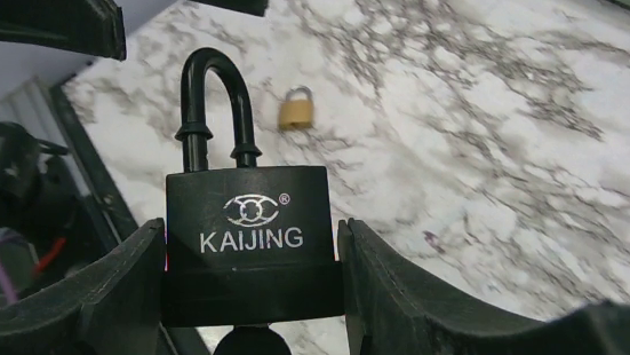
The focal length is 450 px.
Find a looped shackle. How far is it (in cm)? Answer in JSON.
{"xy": [193, 132], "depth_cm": 15.1}
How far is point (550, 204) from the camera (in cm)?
36.7
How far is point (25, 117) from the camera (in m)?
0.647
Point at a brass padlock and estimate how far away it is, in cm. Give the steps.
Position in the image: (297, 111)
Endpoints: (280, 108), (313, 108)
Apparent size = 313 − 280 = 33 px
Actual size ≈ 3.7 cm
Depth = focal length × actual size ÷ apparent size = 450 × 3.7 ÷ 33 = 50.5 cm
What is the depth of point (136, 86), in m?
0.607
